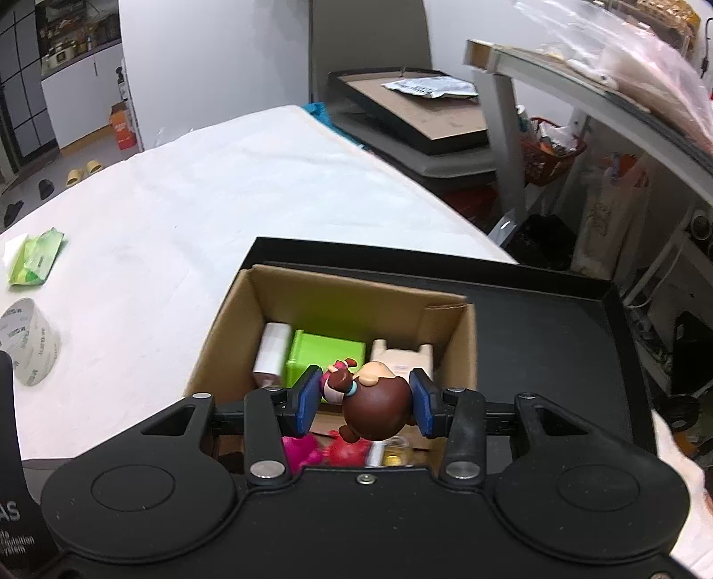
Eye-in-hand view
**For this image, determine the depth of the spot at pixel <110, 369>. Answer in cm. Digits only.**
25.3

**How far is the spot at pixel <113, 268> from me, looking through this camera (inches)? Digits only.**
13.4

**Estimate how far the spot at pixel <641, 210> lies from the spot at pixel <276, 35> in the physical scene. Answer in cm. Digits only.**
165.7

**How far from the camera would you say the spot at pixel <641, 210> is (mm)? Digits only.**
448

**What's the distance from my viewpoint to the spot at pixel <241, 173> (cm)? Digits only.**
48.1

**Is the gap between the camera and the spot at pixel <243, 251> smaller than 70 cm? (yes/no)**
Yes

